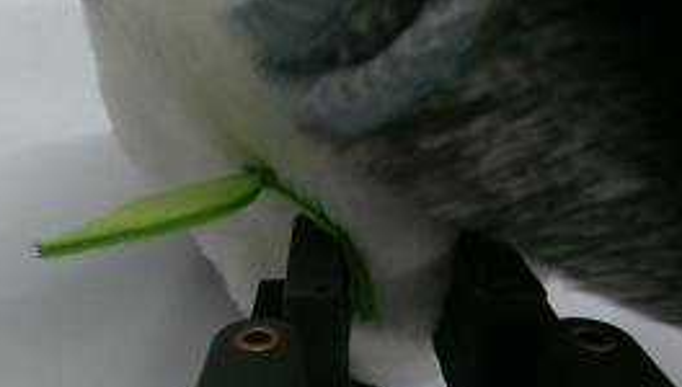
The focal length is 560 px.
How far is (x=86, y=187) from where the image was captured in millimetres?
167

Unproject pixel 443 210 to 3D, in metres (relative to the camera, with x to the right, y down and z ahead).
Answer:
(0.015, 0.003, 0.084)

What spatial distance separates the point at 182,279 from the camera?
16.3 cm

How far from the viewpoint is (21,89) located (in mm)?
178

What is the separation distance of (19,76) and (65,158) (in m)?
0.04

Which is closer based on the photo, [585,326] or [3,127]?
[585,326]

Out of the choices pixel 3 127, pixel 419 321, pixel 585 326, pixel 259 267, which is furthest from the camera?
pixel 3 127

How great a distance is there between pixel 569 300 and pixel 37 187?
20.9 centimetres

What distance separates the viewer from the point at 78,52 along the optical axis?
0.650 ft

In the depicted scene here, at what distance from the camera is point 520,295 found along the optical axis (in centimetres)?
7.5

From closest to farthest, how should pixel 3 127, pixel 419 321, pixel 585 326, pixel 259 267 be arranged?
pixel 585 326 → pixel 419 321 → pixel 259 267 → pixel 3 127

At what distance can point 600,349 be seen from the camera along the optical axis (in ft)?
0.23

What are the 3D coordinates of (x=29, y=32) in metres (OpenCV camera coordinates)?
(-0.106, -0.055, 0.194)

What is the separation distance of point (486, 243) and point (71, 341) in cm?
10.7

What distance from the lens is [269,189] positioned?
97 mm

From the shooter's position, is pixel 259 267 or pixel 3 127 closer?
pixel 259 267

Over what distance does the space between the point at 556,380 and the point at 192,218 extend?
5.7 cm

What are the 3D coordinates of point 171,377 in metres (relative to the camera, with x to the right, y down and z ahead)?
(-0.044, 0.048, 0.144)

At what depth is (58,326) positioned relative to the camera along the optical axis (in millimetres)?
139

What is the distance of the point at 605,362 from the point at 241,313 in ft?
0.39

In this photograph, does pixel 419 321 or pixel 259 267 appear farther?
pixel 259 267

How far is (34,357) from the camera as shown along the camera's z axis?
0.13 meters

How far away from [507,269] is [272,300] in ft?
0.12
